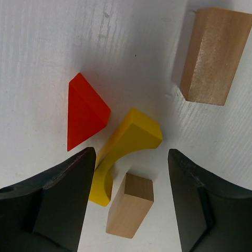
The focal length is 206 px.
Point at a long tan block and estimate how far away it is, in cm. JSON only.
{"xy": [215, 55], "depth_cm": 11.0}
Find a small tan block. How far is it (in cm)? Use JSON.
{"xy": [130, 206], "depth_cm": 16.3}
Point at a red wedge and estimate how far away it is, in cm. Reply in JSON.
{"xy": [83, 113], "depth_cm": 12.1}
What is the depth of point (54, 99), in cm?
14.5
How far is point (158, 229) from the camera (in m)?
0.21
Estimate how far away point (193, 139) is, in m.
0.16
